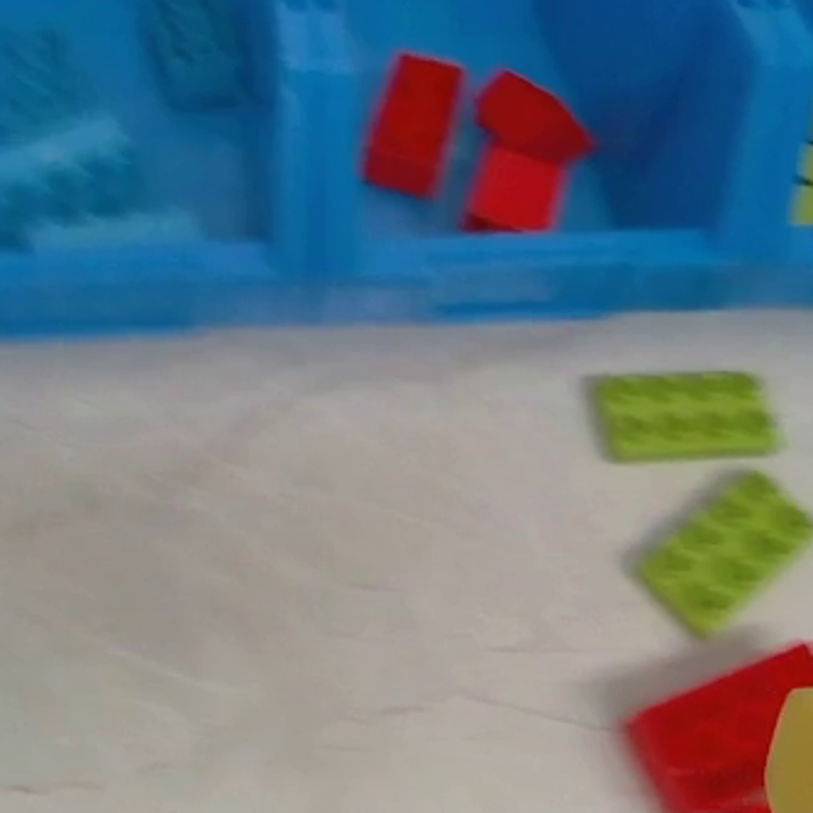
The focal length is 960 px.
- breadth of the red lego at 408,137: 0.031 m
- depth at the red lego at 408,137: 0.394 m
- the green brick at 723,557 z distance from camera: 0.322 m
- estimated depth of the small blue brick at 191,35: 0.430 m
